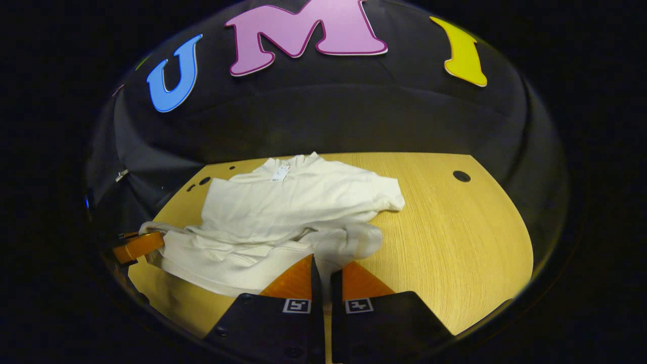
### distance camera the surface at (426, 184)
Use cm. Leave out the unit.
32.5

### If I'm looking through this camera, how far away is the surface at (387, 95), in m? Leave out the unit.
0.309

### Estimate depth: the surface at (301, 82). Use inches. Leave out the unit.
11.6

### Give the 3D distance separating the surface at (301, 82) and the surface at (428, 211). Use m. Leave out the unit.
0.412

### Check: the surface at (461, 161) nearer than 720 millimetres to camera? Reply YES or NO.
YES.

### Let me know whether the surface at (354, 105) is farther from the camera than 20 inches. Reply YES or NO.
NO.

